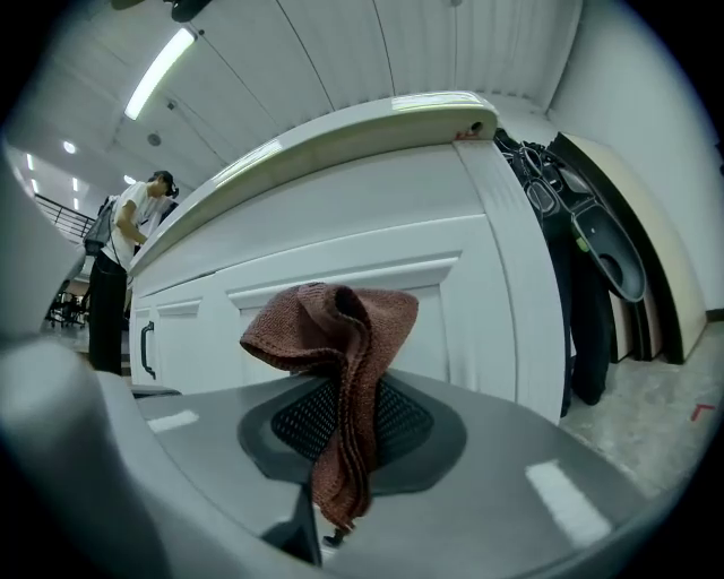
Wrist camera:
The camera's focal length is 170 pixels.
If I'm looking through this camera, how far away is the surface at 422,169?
139 mm.
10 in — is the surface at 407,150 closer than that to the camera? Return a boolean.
True
